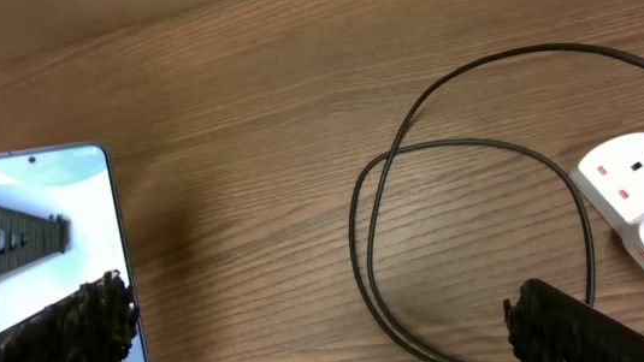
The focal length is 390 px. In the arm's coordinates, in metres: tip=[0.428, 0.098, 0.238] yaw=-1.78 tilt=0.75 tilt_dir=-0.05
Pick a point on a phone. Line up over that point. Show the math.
Phone: at (46, 182)
Going straight down, the gripper lands at: (373, 284)
Error right in the image ≈ -0.179 m
Error up in the image ≈ 0.055 m
Image right, in the arm's axes = (cos(yaw), sin(yaw)) = (cos(-1.78), sin(-1.78)) = (-0.208, -0.978)
Image up, in the arm's axes = (-sin(yaw), cos(yaw)) = (0.978, -0.208)
Move = error right * image right + error up * image up = -0.179 * (-0.208, -0.978) + 0.055 * (0.978, -0.208) = (0.091, 0.164) m
New position = tip + move = (0.428, 0.098) + (0.091, 0.164) = (0.519, 0.262) m
Length of the move = sqrt(0.091^2 + 0.164^2) = 0.188 m
Lined up to begin with (within 0.02 m)? 0.188 >= 0.02, so no
